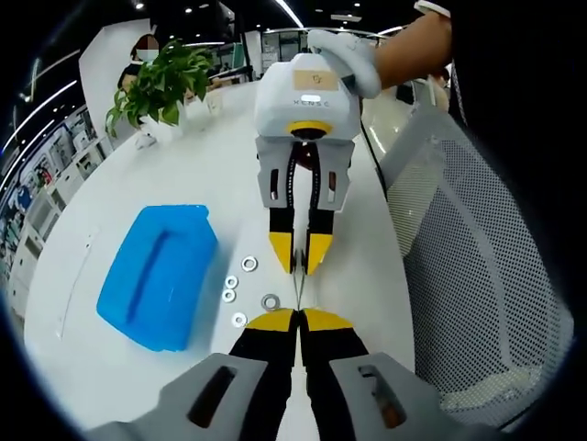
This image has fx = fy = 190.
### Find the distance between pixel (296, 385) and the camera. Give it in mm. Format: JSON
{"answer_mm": 126}

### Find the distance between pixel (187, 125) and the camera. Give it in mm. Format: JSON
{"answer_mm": 604}

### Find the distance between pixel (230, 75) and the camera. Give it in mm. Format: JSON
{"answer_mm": 1300}

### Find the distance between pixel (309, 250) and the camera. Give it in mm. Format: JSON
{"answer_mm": 180}

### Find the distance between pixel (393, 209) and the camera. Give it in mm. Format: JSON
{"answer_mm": 317}

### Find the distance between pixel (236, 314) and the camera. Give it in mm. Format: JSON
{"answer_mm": 174}

